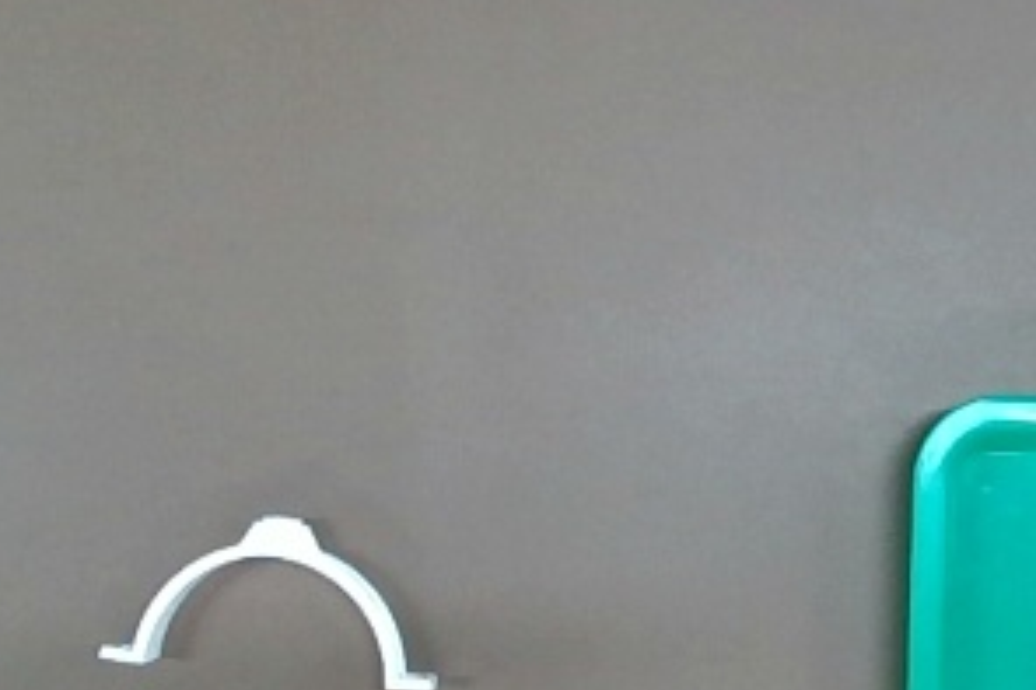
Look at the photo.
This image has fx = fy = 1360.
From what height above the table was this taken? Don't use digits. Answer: Six hundred seventeen millimetres.
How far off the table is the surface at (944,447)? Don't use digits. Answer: Twenty-two millimetres.
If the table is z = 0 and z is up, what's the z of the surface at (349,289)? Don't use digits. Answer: Zero millimetres.
